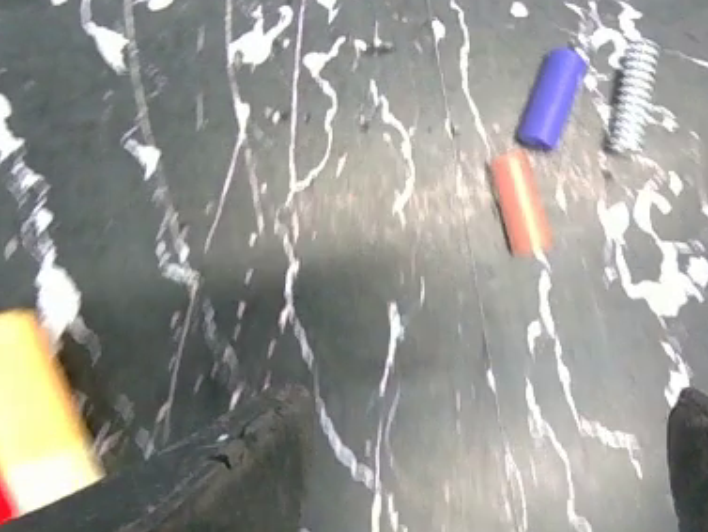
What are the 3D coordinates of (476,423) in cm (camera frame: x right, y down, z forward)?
(4.0, 5.1, 25.9)

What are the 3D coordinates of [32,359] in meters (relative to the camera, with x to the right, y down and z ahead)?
(-0.087, 0.026, 0.243)

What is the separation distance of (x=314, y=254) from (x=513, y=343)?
6.9 centimetres

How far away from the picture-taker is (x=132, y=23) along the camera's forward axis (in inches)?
10.17

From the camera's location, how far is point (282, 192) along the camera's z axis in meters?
0.258

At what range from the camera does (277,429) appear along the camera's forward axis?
0.129m

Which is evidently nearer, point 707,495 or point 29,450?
point 707,495

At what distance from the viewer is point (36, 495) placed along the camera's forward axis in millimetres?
243

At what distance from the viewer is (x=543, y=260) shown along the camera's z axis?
0.847 ft

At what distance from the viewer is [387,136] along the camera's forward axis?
0.846 ft

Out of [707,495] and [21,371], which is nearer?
[707,495]

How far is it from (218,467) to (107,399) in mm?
165

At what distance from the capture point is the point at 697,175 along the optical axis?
258 mm

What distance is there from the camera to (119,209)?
25.9 cm

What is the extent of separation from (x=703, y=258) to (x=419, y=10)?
4.82 inches

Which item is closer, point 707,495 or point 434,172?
point 707,495

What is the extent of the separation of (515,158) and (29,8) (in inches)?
5.85

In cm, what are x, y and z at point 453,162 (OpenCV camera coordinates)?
(3.2, -3.3, 25.8)

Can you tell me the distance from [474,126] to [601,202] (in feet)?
0.158

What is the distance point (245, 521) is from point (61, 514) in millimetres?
28

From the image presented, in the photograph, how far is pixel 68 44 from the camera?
0.848 feet
